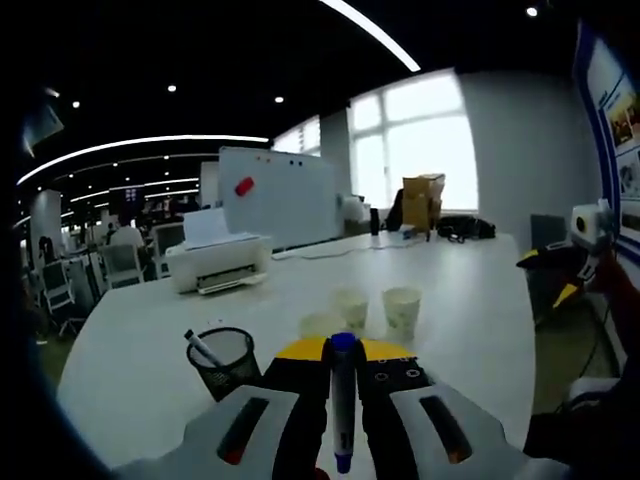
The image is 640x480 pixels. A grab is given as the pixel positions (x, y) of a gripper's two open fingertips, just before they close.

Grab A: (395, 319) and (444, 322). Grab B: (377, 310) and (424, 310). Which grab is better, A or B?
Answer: B

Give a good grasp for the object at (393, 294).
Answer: [[377, 308], [425, 309]]

